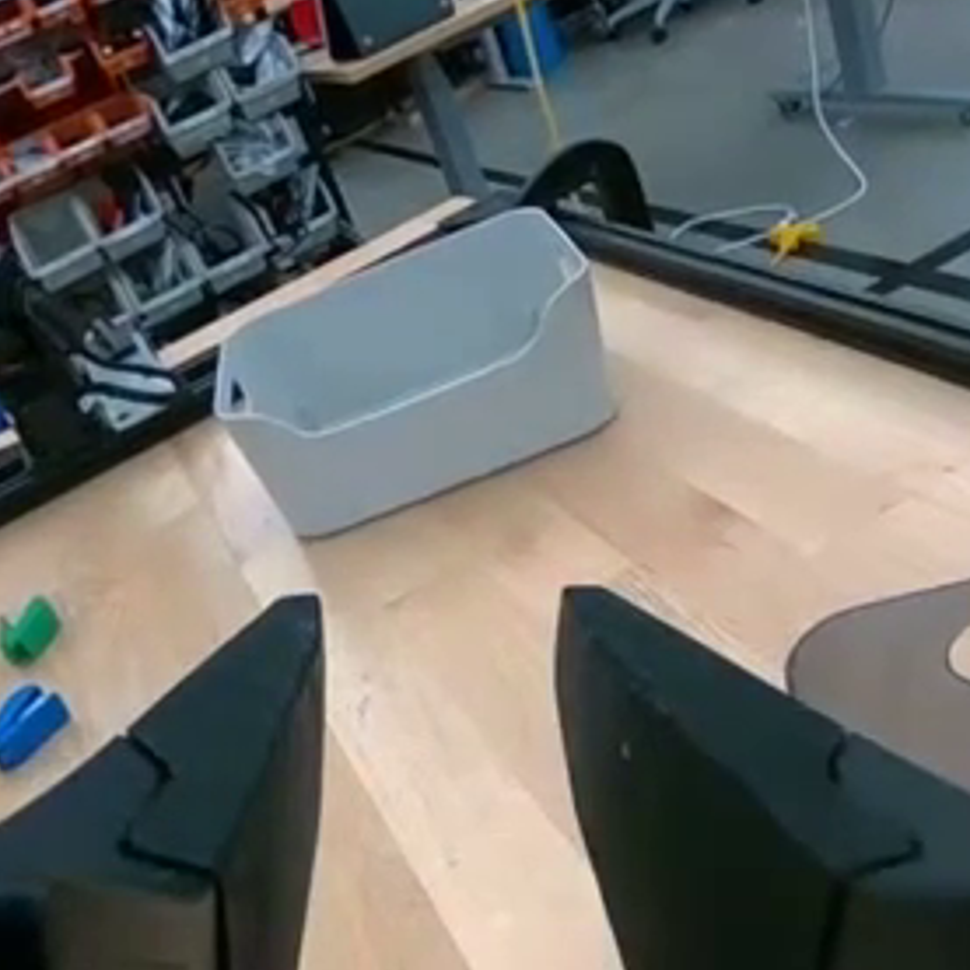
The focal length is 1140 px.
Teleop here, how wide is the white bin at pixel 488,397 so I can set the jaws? Approximately 17.9cm.
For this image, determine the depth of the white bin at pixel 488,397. Approximately 54.2cm.
